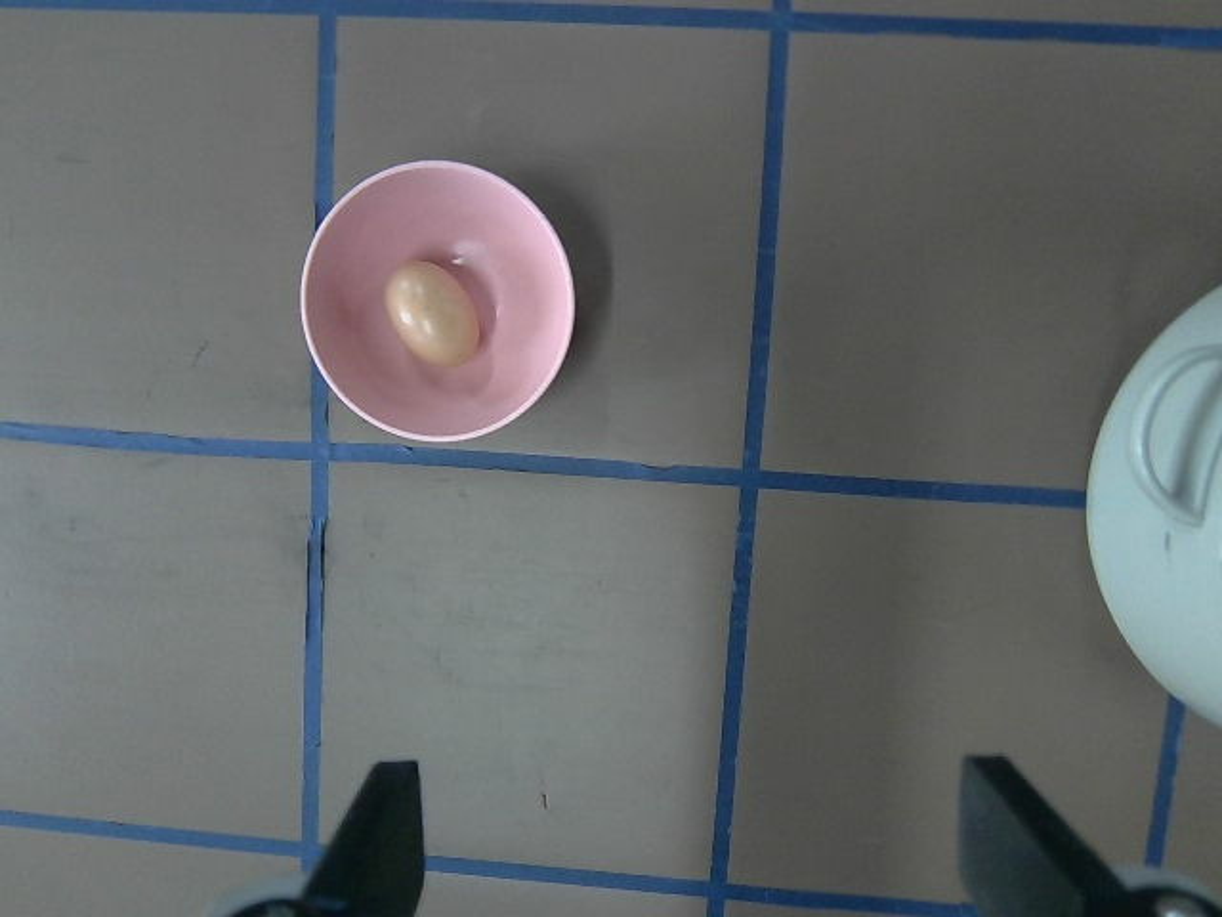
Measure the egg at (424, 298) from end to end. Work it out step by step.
True size ≈ 5.9 cm
Edge pixels: (406, 263), (457, 363)
Apparent size = √((457 − 406)² + (363 − 263)²) = 112 px
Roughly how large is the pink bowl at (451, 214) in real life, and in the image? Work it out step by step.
True size ≈ 13.4 cm
Edge pixels: (338, 203), (536, 400)
Apparent size = √((536 − 338)² + (400 − 203)²) = 279 px
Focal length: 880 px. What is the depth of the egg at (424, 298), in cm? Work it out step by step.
Depth = focal length × true size ÷ apparent size = 880 × 5.9 ÷ 112 = 46.4 cm
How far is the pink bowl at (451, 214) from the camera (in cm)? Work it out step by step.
Depth = focal length × true size ÷ apparent size = 880 × 13.4 ÷ 279 = 42.3 cm
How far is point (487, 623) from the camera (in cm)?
50.2
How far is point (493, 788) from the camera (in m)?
0.512
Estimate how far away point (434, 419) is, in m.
0.450
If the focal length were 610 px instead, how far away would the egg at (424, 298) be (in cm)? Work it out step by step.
Depth = focal length × true size ÷ apparent size = 610 × 5.9 ÷ 112 = 32.1 cm
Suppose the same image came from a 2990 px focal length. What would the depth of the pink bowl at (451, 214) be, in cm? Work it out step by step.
Depth = focal length × true size ÷ apparent size = 2990 × 13.4 ÷ 279 = 143.6 cm
